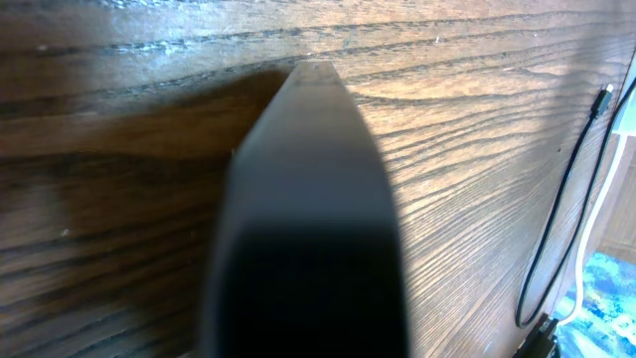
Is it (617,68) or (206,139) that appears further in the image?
(617,68)

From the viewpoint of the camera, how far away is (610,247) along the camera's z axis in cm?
73.7

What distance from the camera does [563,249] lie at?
41.7 centimetres

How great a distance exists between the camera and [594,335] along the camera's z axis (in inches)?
31.70

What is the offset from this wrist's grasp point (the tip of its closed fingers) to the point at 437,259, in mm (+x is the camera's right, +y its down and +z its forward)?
(63, 8, 73)

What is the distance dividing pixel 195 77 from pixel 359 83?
0.048 meters

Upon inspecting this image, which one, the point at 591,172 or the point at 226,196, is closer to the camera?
the point at 226,196

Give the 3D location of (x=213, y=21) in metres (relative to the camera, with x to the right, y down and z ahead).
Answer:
(-0.021, -0.032, 0.064)

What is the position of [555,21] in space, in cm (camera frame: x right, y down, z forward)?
(13.2, -8.8, 17.8)

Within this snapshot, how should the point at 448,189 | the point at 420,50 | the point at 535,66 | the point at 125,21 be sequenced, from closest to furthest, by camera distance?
1. the point at 125,21
2. the point at 420,50
3. the point at 448,189
4. the point at 535,66

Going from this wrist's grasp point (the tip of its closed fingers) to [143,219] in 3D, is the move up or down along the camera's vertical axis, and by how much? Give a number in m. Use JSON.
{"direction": "up", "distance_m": 0.025}

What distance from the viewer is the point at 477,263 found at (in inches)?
8.35

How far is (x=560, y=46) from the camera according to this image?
0.639ft

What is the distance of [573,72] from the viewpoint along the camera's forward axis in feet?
0.748

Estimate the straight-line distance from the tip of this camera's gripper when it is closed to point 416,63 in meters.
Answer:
0.083

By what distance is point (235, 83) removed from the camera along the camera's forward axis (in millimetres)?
71

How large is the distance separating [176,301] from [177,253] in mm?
13

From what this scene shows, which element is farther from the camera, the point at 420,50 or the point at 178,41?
the point at 420,50

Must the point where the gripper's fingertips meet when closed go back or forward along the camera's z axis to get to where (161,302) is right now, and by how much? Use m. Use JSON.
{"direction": "back", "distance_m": 0.020}

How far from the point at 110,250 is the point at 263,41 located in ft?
0.180

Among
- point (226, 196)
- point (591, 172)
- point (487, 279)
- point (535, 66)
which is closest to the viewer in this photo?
point (226, 196)

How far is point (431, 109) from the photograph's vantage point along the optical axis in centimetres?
12.4

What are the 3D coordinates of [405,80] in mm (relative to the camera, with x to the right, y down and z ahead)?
(29, -34, 109)

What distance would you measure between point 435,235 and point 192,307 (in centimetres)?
11.9

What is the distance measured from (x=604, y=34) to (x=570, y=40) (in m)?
0.080

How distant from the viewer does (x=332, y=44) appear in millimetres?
85

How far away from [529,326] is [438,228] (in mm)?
89
